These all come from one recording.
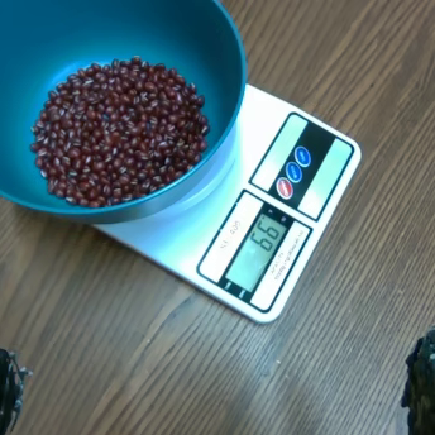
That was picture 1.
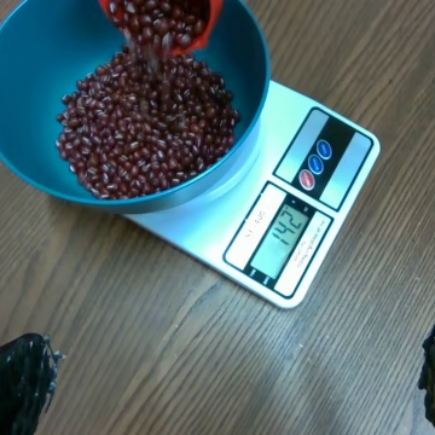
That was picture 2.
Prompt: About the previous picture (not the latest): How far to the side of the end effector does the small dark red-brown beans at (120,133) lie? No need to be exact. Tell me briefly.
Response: It's 6 centimetres left.

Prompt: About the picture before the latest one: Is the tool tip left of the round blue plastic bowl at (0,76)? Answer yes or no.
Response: No.

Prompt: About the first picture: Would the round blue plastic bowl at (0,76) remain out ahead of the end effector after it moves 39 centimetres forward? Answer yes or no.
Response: No.

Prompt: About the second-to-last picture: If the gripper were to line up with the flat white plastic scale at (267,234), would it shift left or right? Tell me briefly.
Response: The flat white plastic scale at (267,234)? right.

